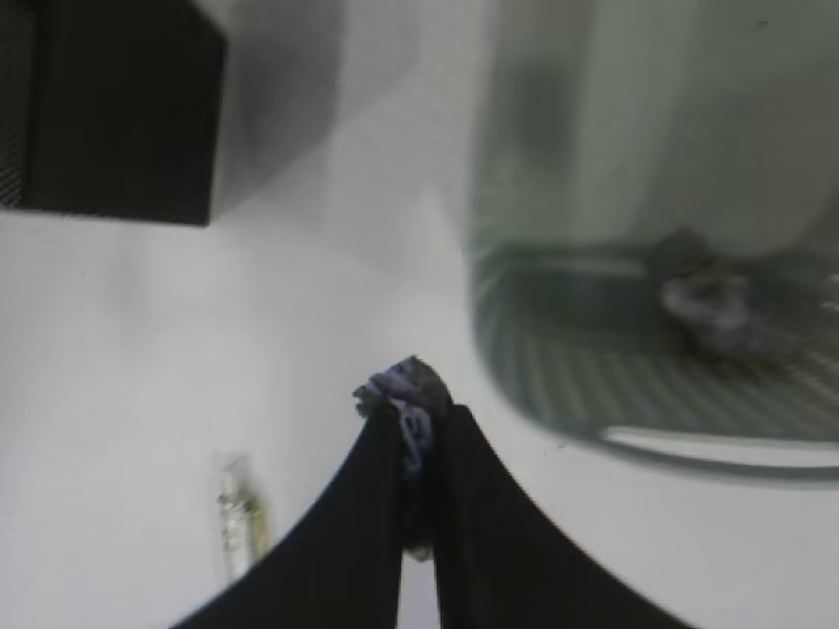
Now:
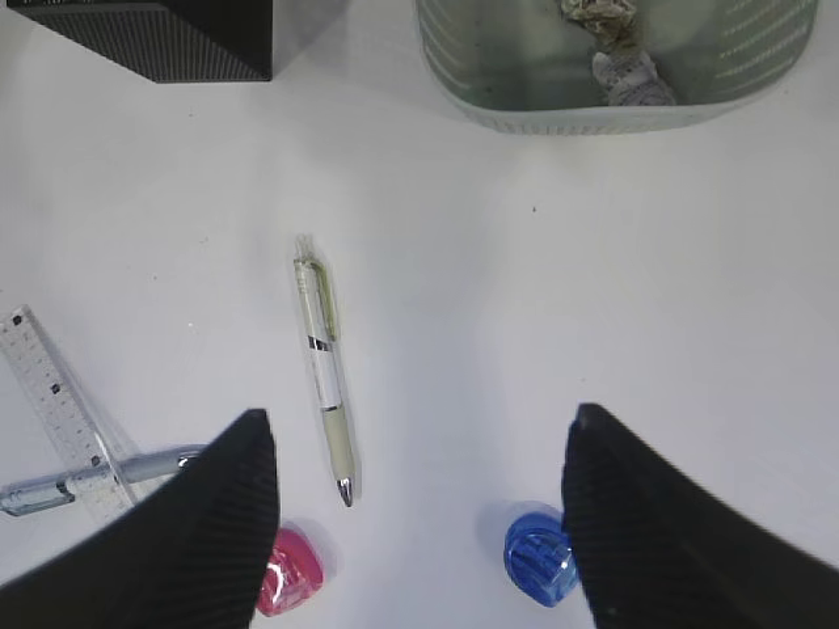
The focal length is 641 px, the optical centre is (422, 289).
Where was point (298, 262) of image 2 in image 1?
[231, 497]
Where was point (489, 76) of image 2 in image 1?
[519, 261]
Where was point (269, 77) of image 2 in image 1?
[202, 226]
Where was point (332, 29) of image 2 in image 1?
[300, 168]
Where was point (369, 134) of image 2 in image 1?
[345, 320]
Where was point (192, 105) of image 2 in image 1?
[81, 252]
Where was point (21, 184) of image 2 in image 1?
out of view
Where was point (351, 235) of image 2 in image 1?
[311, 457]
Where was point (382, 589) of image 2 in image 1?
out of view
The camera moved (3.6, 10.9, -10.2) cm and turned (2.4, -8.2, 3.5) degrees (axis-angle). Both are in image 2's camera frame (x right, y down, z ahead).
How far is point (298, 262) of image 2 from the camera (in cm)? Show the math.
Same point in image 1: (231, 497)
Lens distortion: small
Corrected for the turn = (231, 497) rotated by (-2.4, 8.2, -3.5) degrees = (339, 529)
Parallax in y = 529 - 262 = 267 px
Pixels from centre = 529 - 289 = 240 px
Depth = (focal length · move down - pixels from centre · move ahead) / parallax = (641 · 10.9 - 240 · (-10.2)) / 267 = (6986.9 - (-2448)) / 267 = 9434.9 / 267 = 35.3 cm
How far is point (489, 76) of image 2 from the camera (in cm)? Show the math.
Same point in image 1: (519, 261)
Lens distortion: small
Corrected for the turn = (519, 261) rotated by (-2.4, 8.2, -3.5) degrees = (614, 279)
Parallax in y = 279 - 76 = 203 px
Pixels from centre = 279 - 289 = -10 px
Depth = (focal length · move down - pixels from centre · move ahead) / parallax = (641 · 10.9 - (-10) · (-10.2)) / 203 = (6986.9 - 102) / 203 = 6884.9 / 203 = 33.9 cm
